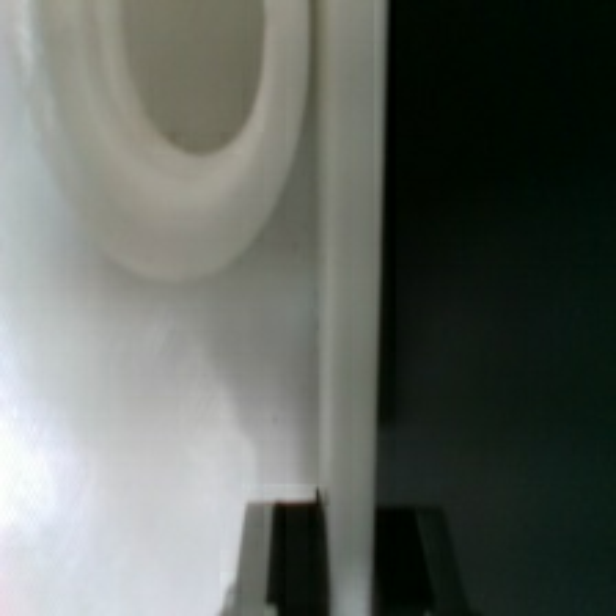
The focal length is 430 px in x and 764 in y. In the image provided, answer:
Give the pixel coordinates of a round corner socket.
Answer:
[193, 111]

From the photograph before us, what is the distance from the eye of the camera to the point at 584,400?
12.9 cm

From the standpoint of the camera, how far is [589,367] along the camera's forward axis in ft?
0.417
